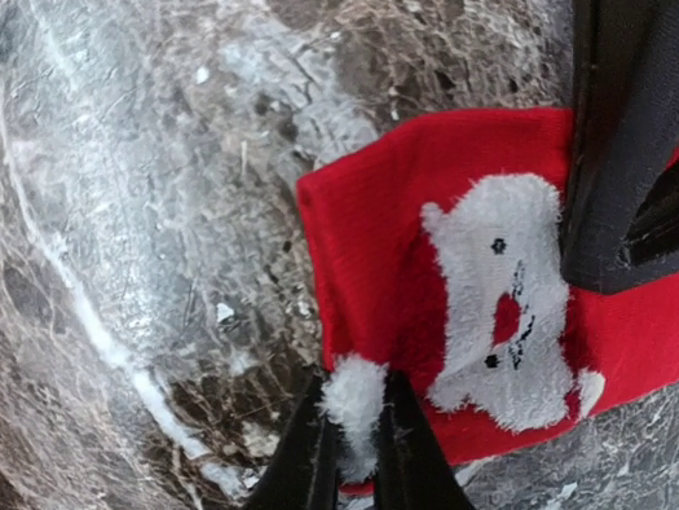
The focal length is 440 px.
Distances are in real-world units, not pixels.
Pixel (506, 219) lies at a distance from pixel (39, 413) of about 0.115 m.
Pixel (204, 260) lies at a distance from pixel (1, 333) of about 0.052 m.
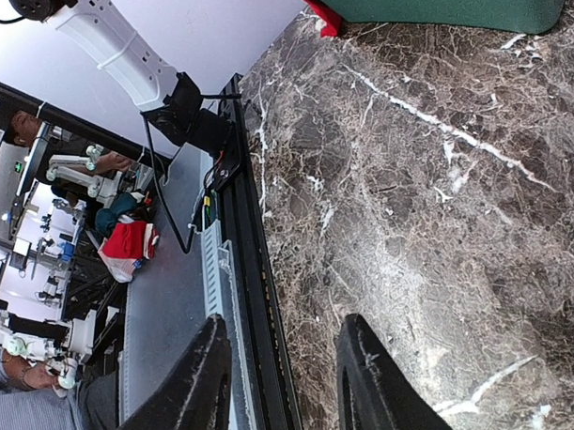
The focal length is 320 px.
Pixel (294, 296) lies at a distance from pixel (75, 286) of about 3.461 m.
Pixel (49, 62) lies at a distance from pixel (225, 125) of about 0.459 m.
